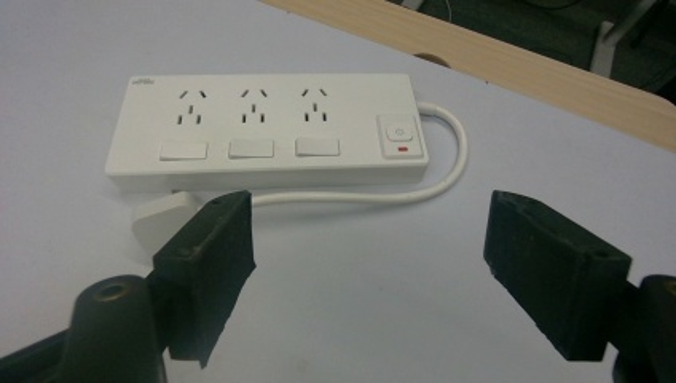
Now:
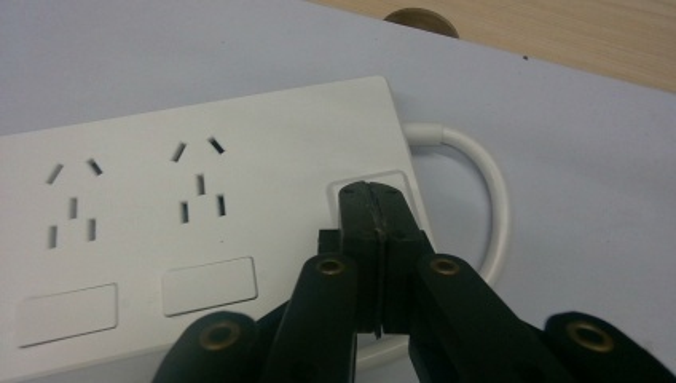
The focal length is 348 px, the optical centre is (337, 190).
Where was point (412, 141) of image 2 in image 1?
[419, 109]
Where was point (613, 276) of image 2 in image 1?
[519, 188]
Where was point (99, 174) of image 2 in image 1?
[265, 96]
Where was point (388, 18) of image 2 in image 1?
[414, 55]
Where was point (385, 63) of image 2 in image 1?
[408, 75]
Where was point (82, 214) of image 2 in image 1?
[258, 111]
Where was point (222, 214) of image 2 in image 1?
[324, 120]
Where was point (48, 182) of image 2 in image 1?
[242, 96]
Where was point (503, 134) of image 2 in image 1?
[469, 116]
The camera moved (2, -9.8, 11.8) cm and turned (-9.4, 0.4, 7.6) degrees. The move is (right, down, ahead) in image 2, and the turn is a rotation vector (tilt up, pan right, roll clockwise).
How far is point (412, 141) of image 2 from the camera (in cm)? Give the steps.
In image 1: (419, 109)
Lens distortion: small
Corrected for the turn = (419, 109) rotated by (9.4, -0.4, -7.6) degrees = (405, 35)
Disparity in y = 35 - 141 = -106 px
Pixels from centre = 35 - 190 = -155 px
Depth = (focal length * move down - pixels from centre * move ahead) / disparity = (348 * (-9.8) - (-155) * 11.8) / (-106) = (-3410.4 - (-1829)) / (-106) = -1581.4 / (-106) = 14.9 cm
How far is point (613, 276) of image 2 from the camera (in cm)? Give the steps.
In image 1: (519, 188)
Lens distortion: small
Corrected for the turn = (519, 188) rotated by (9.4, -0.4, -7.6) degrees = (514, 106)
Disparity in y = 106 - 276 = -170 px
Pixels from centre = 106 - 190 = -84 px
Depth = (focal length * move down - pixels from centre * move ahead) / disparity = (348 * (-9.8) - (-84) * 11.8) / (-170) = (-3410.4 - (-991.2)) / (-170) = -2419.2 / (-170) = 14.2 cm
